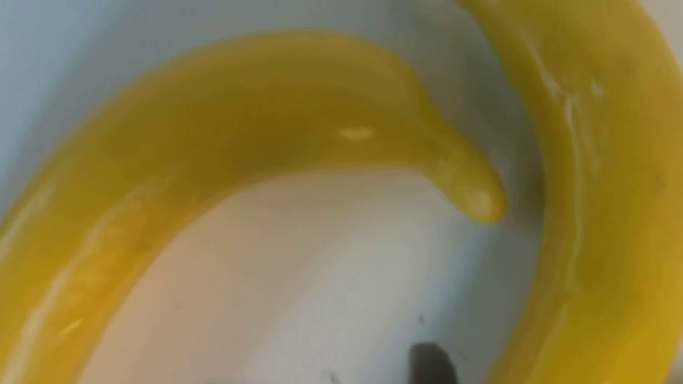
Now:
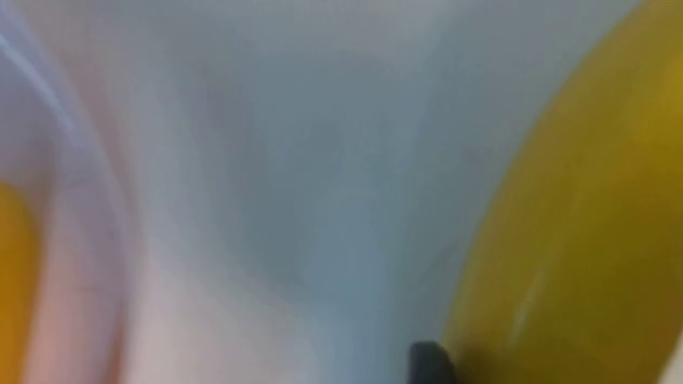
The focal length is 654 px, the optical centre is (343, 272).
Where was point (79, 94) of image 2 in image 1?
out of view
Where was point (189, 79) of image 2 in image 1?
out of view
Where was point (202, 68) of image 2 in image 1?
out of view
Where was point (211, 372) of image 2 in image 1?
out of view
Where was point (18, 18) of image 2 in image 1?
out of view
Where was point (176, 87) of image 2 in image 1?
out of view
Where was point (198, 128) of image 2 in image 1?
out of view
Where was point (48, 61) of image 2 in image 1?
out of view
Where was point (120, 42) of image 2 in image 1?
out of view
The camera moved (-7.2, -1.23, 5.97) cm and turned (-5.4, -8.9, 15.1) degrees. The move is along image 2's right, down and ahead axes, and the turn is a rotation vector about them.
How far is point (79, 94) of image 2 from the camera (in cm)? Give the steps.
In image 1: out of view, so can't triangulate
Depth ≈ 16.8 cm
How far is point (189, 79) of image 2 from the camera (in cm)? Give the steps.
In image 1: out of view, so can't triangulate
Depth ≈ 16.3 cm
